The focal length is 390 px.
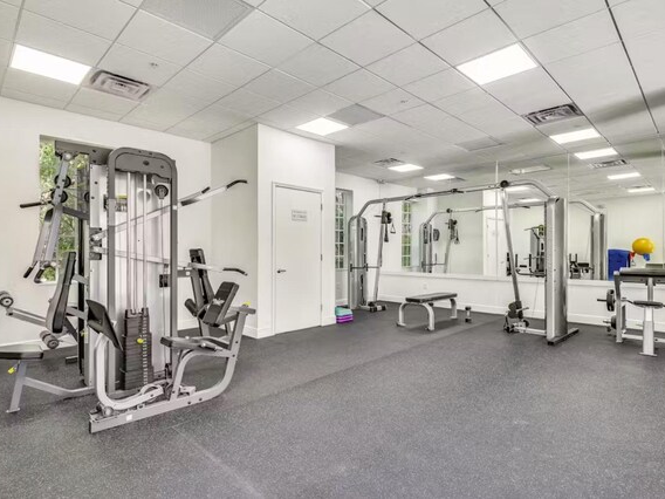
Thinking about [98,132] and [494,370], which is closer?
[494,370]

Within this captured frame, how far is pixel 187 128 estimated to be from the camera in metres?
5.37

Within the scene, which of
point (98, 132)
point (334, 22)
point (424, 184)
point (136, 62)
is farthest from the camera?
point (424, 184)

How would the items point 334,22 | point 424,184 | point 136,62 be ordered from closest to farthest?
point 334,22, point 136,62, point 424,184

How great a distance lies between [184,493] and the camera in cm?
187

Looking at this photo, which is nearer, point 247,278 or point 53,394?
point 53,394

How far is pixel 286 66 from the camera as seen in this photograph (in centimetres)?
365

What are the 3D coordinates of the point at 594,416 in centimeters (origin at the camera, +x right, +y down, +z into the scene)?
(186, 118, 279)

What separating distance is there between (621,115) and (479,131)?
164 cm

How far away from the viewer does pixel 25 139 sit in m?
4.43

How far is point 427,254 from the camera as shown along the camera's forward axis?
8885 mm

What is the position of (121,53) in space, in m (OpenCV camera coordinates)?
(-1.85, -1.72, 3.37)

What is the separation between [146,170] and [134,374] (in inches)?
62.0

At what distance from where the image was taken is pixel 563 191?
7192mm

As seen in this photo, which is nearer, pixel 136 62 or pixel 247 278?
pixel 136 62

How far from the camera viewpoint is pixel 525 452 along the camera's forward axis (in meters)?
2.27

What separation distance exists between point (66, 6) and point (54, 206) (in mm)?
1453

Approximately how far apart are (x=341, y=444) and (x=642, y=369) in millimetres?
3379

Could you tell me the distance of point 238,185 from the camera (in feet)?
18.1

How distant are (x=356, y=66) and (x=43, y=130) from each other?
12.4 ft

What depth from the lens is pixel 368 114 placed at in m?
4.94

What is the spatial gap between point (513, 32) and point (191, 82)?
301 cm

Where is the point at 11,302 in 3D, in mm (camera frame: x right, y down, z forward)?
(-2982, 494, 3551)
